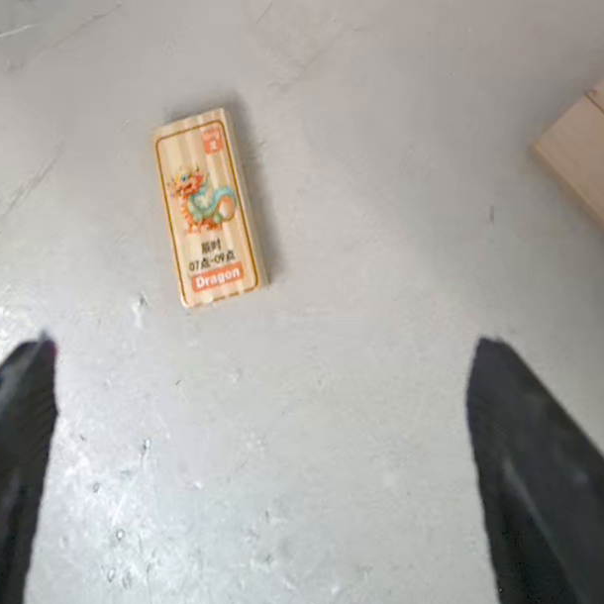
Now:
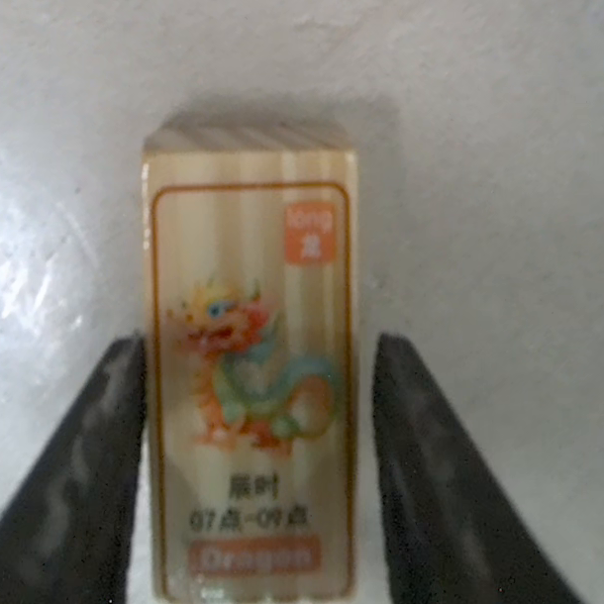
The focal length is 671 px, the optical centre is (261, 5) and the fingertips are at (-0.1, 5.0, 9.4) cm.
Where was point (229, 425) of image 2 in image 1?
[197, 223]
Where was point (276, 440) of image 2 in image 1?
[216, 224]
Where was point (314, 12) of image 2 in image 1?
[274, 79]
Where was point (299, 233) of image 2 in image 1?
[208, 141]
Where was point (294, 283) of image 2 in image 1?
[210, 161]
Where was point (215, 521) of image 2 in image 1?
[198, 265]
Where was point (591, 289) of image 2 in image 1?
[396, 195]
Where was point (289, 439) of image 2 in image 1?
[220, 222]
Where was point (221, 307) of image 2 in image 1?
[185, 177]
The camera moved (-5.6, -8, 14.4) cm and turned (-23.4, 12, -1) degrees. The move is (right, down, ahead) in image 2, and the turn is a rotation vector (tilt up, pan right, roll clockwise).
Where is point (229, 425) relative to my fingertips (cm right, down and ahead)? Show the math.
Same point in image 1: (197, 223)
Lens distortion: small
With the camera's turn undone = (197, 223) rotated by (23.4, -12, 1) degrees = (53, -59)
Shift in y = -59 - 425 = -484 px
Pixels from centre = -59 - 5 = -64 px
Depth = (focal length * move down - pixels from centre * move ahead) / shift = (671 * (-8) - (-64) * 14.4) / (-484) = (-5368 - (-921.6)) / (-484) = -4446.4 / (-484) = 9.2 cm
Right of the camera: about -0.4 cm
Down from the camera: about 5.4 cm
From the fingertips = (right, down, depth) - fingertips = (-0.4, 5.4, 9.2) - (-0.1, 5.0, 9.4) = (-0.3, 0.4, -0.2) cm
Would closing now pinch that exact spot? yes
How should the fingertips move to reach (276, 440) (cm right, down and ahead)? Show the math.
Same point in image 1: (216, 224)
Lens distortion: small
With the camera's turn undone = (216, 224) rotated by (23.4, -12, 1) degrees = (73, -58)
Shift in y = -58 - 440 = -498 px
Pixels from centre = -58 - 5 = -63 px
Depth = (focal length * move down - pixels from centre * move ahead) / shift = (671 * (-8) - (-63) * 14.4) / (-498) = (-5368 - (-907.2)) / (-498) = -4460.8 / (-498) = 9.0 cm
Right of the camera: about 0.2 cm
Down from the camera: about 5.4 cm
From the fingertips = (right, down, depth) - fingertips = (0.2, 5.4, 9.0) - (-0.1, 5.0, 9.4) = (0.3, 0.4, -0.4) cm
Would closing now pinch that exact spot? yes
